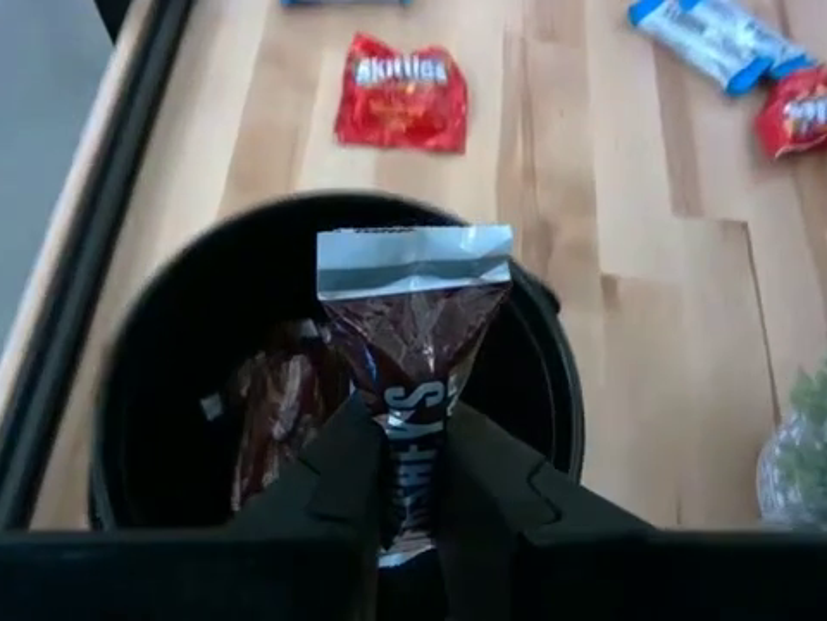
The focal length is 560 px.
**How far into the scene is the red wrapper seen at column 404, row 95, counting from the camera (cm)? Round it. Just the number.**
34

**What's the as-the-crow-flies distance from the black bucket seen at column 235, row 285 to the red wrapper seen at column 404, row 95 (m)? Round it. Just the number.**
0.19

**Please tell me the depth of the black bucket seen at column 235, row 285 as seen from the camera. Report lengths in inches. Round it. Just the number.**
8

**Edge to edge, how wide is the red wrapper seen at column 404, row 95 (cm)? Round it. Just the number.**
8

